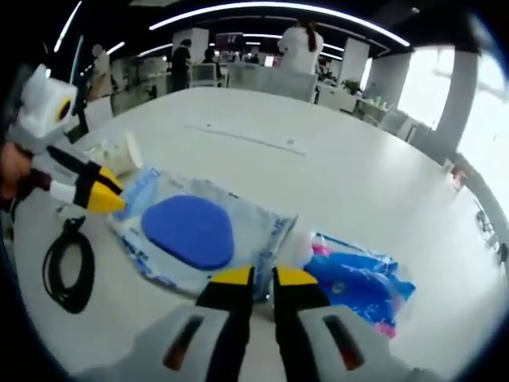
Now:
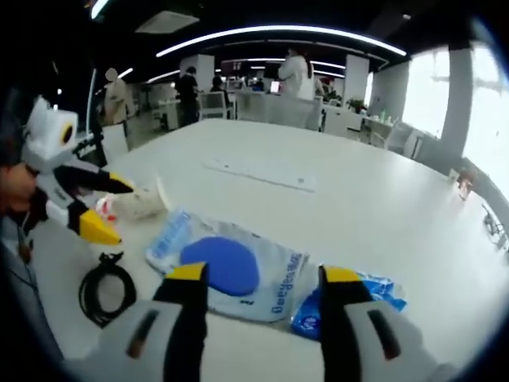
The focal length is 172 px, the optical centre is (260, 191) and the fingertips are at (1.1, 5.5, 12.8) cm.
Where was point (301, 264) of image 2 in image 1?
[285, 231]
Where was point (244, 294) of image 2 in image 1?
[213, 267]
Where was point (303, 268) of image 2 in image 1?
[289, 237]
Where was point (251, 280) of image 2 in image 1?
[224, 249]
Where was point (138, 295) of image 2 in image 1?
[96, 266]
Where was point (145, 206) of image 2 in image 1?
[114, 164]
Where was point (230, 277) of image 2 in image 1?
[198, 245]
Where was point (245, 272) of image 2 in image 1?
[216, 239]
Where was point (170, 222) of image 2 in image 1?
[136, 179]
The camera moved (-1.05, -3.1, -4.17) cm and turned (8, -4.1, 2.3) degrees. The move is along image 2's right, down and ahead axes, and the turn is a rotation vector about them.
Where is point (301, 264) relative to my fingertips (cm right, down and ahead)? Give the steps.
Same point in image 1: (285, 231)
Lens distortion: small
With the camera's turn undone = (285, 231) rotated by (-8, 4.1, -2.3) degrees = (301, 257)
Disparity in y = 257 - 264 = -7 px, too small to triangulate
Depth by eye ~ 19.8 cm
Right of the camera ~ 5.2 cm
Down from the camera ~ 9.1 cm
From the fingertips = (right, down, depth) - fingertips = (5.2, 9.1, 19.8) - (1.1, 5.5, 12.8) = (4.1, 3.6, 7.0) cm
If I closed now, would that point be between the fingertips? no
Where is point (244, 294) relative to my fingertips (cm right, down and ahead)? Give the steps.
Same point in image 1: (213, 267)
Lens distortion: too large to triangulate
Depth by eye ~ 17.3 cm
Right of the camera ~ -1.8 cm
Down from the camera ~ 11.9 cm
From the fingertips = (right, down, depth) - fingertips = (-1.8, 11.9, 17.3) - (1.1, 5.5, 12.8) = (-2.9, 6.4, 4.5) cm
If I closed now, would that point be between the fingertips? no
